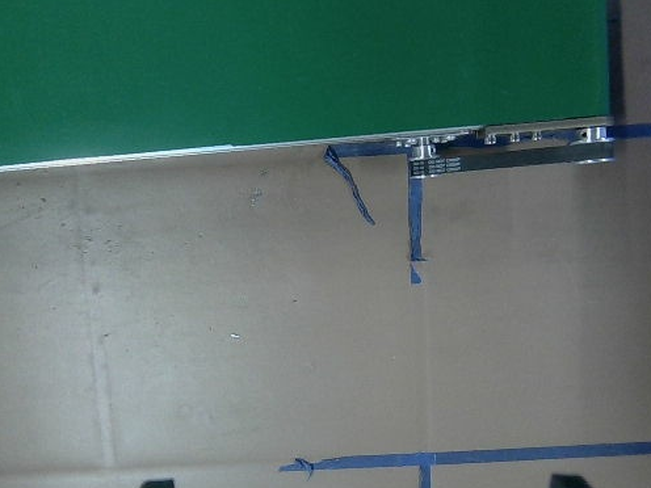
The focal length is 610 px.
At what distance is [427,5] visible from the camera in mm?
376

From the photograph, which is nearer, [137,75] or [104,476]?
[137,75]

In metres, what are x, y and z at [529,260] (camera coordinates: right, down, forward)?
(0.152, 0.012, 0.458)

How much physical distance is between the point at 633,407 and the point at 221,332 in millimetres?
320

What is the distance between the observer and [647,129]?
45.0 cm

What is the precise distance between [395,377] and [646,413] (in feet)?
0.636

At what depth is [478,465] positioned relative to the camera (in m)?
0.469

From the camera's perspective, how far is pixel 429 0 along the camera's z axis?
1.232 feet

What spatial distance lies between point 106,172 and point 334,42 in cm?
19.8

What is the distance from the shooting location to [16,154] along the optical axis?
1.250 feet

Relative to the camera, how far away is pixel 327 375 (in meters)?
0.465

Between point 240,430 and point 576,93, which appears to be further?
point 240,430

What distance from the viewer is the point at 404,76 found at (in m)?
0.378

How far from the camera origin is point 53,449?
0.471 m

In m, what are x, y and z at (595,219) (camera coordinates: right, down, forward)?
(0.199, -0.018, 0.455)

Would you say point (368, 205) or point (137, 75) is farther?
point (368, 205)

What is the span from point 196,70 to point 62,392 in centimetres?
27.1

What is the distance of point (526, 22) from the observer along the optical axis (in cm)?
37.6

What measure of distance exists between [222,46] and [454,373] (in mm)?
286

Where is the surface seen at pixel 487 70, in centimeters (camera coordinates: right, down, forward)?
(9.8, -10.5, 37.7)

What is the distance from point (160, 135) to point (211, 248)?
0.107m
